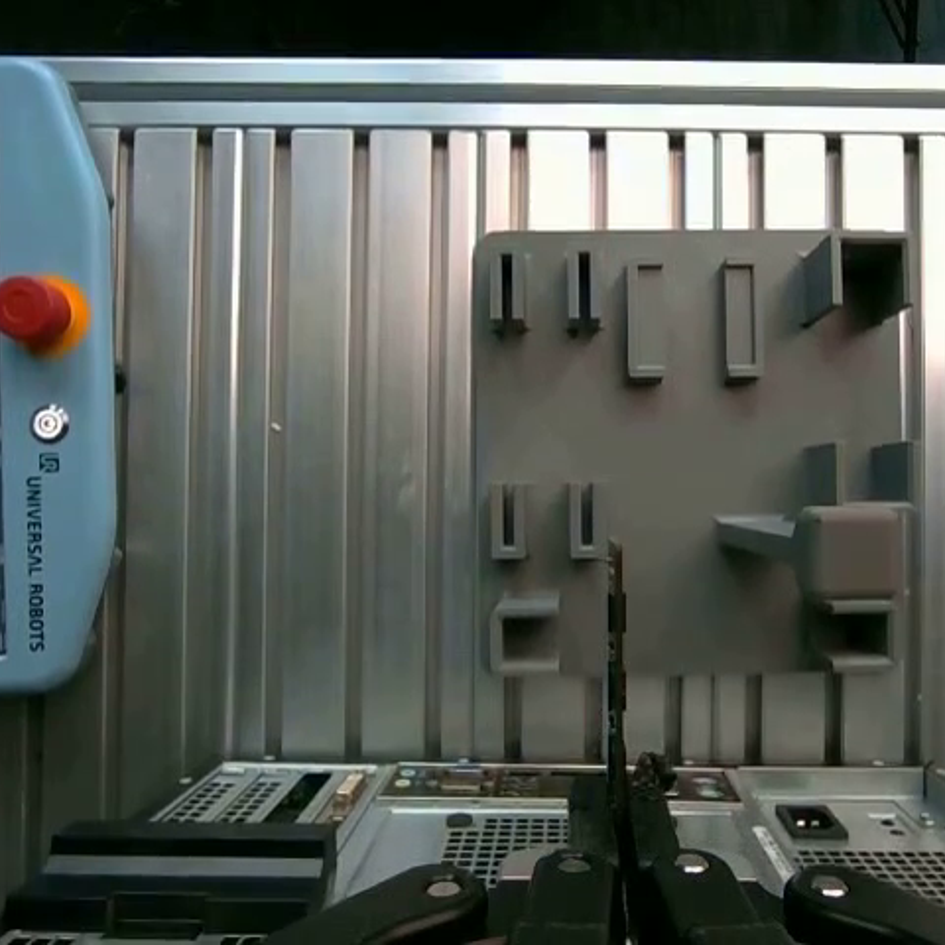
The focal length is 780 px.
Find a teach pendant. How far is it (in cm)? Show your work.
Position in the image: (16, 394)
Edges: (27, 60), (27, 692)
Apparent span = 692 − 60 = 632 px
Physical span ≈ 29.0 cm
Depth = focal length × physical span ÷ apparent span = 780 × 29.0 ÷ 632 = 35.8 cm
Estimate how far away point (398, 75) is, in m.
0.389
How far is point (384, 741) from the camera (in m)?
0.382
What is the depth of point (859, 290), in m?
0.383
